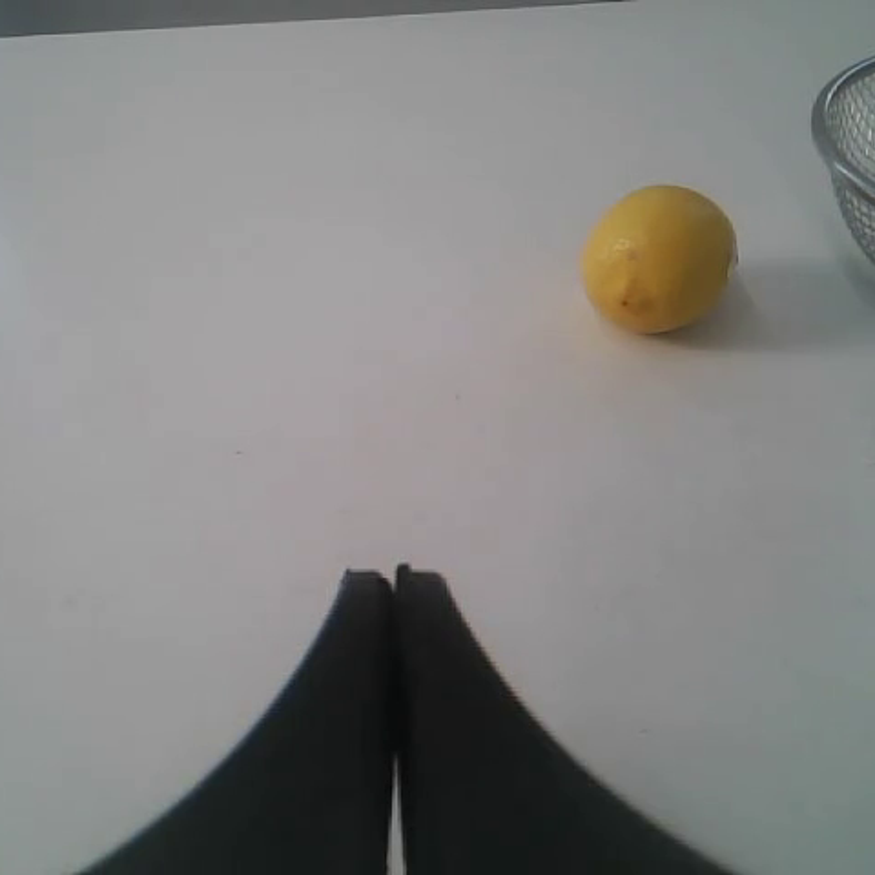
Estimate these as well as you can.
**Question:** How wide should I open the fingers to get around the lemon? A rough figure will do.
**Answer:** 6 centimeters

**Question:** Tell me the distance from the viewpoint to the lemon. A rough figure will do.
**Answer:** 34 centimeters

